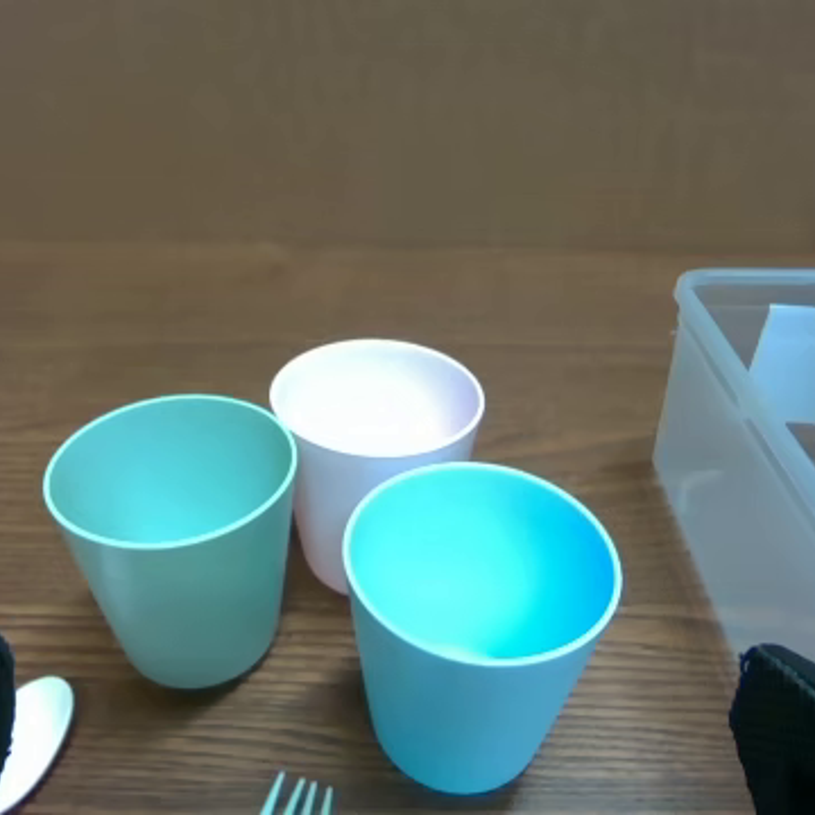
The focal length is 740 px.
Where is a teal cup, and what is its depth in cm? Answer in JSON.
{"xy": [168, 476], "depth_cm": 27.5}
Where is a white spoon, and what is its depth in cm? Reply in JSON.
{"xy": [44, 698], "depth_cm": 25.0}
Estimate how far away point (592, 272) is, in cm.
56.1
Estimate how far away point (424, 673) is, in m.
0.188
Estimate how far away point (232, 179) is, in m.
0.558
